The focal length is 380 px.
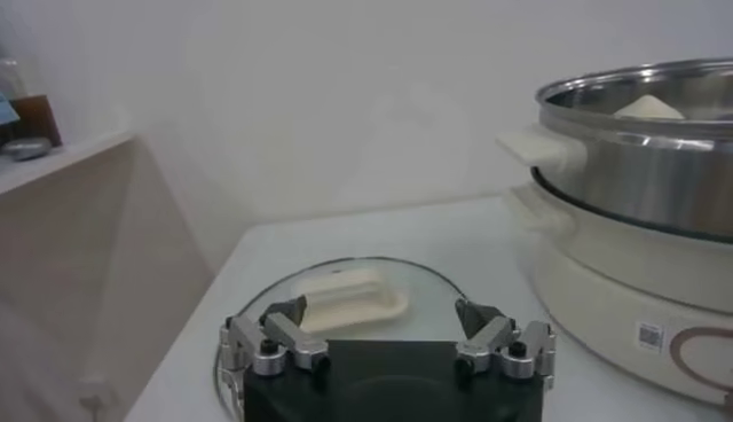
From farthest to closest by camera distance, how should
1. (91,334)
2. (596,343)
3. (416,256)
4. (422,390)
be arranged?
1. (91,334)
2. (416,256)
3. (596,343)
4. (422,390)

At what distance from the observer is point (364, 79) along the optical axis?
0.596 m

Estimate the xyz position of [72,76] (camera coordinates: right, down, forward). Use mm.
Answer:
(-486, -224, 612)

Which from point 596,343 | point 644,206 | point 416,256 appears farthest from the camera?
point 416,256

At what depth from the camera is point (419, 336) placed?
15.46 inches

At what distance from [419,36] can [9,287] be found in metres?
0.976

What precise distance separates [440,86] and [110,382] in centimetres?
102.2

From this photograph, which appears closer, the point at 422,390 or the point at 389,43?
the point at 422,390

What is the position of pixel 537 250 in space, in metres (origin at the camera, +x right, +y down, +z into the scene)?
(0.180, 0.040, 0.399)

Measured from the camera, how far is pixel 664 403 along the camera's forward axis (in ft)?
0.958

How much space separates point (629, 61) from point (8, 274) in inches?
48.45

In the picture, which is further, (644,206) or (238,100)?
(238,100)

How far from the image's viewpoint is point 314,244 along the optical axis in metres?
0.600

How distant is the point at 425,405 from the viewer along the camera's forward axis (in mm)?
124

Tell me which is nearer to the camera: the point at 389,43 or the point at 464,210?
the point at 389,43

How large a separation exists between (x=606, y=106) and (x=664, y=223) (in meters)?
0.214

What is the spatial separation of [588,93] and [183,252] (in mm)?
726

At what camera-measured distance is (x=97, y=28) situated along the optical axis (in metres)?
0.580

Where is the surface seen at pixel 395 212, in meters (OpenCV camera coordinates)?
(0.048, 0.000, 0.664)

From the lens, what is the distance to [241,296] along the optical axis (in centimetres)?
50.2

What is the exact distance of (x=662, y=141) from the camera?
0.749ft

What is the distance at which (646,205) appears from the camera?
0.248 meters

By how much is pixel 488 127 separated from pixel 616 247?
380 mm
